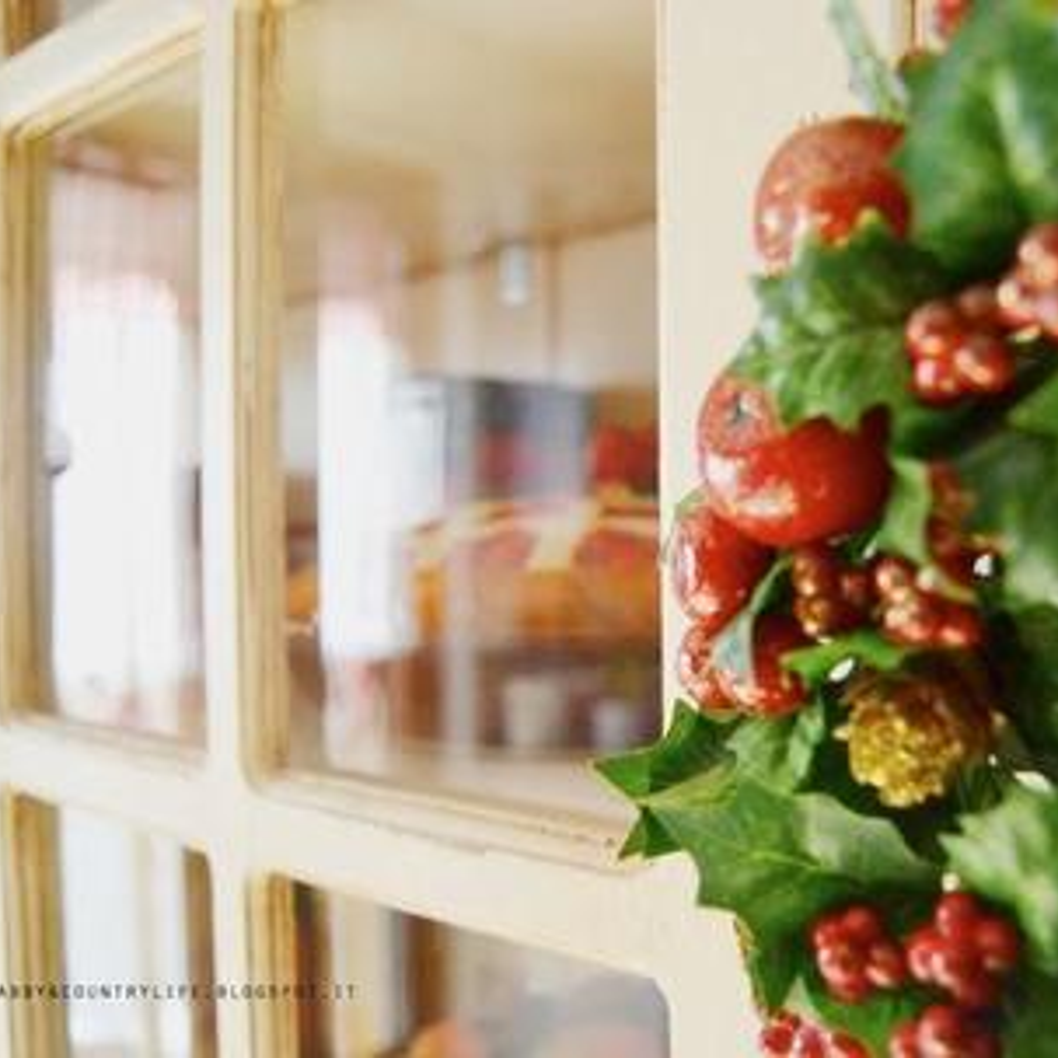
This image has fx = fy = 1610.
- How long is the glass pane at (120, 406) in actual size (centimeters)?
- Best guess, 27.7 cm.
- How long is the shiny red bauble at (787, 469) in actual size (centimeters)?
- Best guess, 3.4 cm.
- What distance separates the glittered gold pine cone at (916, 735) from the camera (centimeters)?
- The glittered gold pine cone at (916, 735) sits about 28.8 cm away.
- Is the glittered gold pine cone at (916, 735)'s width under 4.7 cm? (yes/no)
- yes
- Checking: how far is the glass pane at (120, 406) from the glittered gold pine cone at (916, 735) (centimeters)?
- About 52.8 cm apart.
